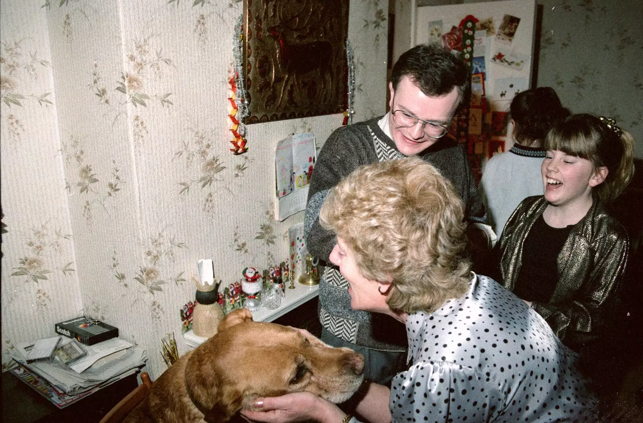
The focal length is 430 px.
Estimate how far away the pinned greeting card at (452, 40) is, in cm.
371.5
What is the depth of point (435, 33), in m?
3.715
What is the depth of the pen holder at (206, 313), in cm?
190.7
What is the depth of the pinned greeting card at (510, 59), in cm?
336.7
